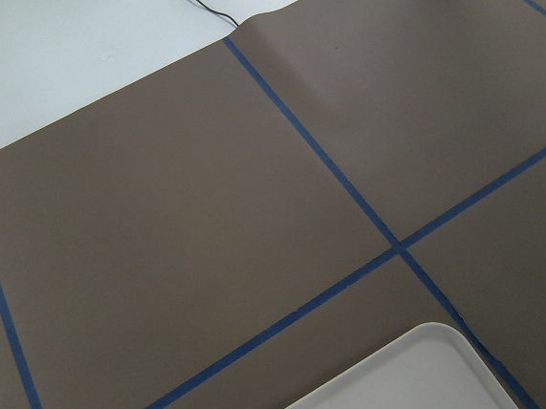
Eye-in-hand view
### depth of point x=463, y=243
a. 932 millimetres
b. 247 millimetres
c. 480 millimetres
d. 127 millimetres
c

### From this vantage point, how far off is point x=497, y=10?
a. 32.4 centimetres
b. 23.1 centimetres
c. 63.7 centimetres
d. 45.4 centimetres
c

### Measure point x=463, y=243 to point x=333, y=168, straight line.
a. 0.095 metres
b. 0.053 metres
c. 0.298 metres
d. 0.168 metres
d

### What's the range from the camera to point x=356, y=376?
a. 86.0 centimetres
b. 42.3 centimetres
b

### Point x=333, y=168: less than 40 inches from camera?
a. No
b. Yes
b

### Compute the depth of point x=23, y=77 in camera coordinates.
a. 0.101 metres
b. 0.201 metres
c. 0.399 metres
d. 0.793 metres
d

